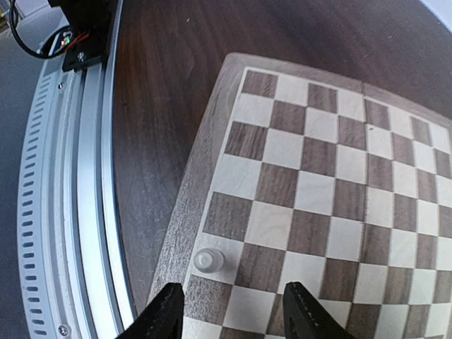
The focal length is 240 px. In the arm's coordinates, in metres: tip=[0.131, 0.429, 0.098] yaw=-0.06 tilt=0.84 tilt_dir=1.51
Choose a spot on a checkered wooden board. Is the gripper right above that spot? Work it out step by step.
Checkered wooden board: pixel (330, 195)
Spot straight below the gripper: (233, 286)
Offset right in the picture: about 0.073 m
Offset up in the picture: about 0.062 m
Picture right, in the arm's axes = (cos(yaw), sin(yaw)) = (cos(-0.06), sin(-0.06)) = (0.998, -0.060)
Picture up, in the arm's axes = (-sin(yaw), cos(yaw)) = (0.060, 0.998)
Move = offset right * picture right + offset up * picture up = 0.073 * (0.998, -0.060) + 0.062 * (0.060, 0.998) = (0.077, 0.057) m
New position = tip + move = (0.131, 0.429) + (0.077, 0.057) = (0.208, 0.486) m
Length of the move = sqrt(0.077^2 + 0.057^2) = 0.096 m
Lined up (within 0.02 m)? 0.096 >= 0.02, so no
